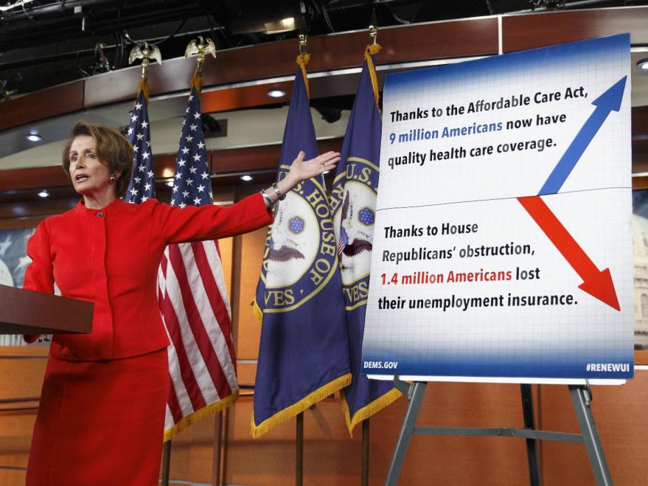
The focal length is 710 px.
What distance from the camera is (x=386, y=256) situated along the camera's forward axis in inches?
90.4

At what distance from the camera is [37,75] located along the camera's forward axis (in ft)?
18.4

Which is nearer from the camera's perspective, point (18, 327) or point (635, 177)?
point (18, 327)

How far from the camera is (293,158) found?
10.7 ft

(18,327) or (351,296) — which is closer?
(18,327)

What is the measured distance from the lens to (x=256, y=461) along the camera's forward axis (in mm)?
4619

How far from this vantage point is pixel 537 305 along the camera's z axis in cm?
201

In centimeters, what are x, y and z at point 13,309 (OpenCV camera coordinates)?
(-67, 14, 153)

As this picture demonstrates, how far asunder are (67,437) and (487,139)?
5.04 feet

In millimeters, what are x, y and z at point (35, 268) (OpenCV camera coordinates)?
(-854, 74, 2098)

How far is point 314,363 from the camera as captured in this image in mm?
3027

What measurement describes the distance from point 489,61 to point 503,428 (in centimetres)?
116

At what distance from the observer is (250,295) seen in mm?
4900

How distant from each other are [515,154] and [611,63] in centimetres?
38

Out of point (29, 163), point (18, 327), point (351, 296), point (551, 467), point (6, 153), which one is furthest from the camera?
point (29, 163)

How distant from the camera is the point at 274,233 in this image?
3.17 meters

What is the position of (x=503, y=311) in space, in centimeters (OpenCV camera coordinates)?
(52, 20, 206)

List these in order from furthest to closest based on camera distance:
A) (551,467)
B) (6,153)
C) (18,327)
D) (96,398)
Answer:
(6,153) > (551,467) > (96,398) > (18,327)

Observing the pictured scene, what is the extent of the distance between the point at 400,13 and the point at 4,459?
4.19 meters

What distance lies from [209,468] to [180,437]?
0.30 meters

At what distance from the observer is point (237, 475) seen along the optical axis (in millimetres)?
4637

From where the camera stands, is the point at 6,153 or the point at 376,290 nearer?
the point at 376,290

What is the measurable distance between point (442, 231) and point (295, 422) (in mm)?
2585
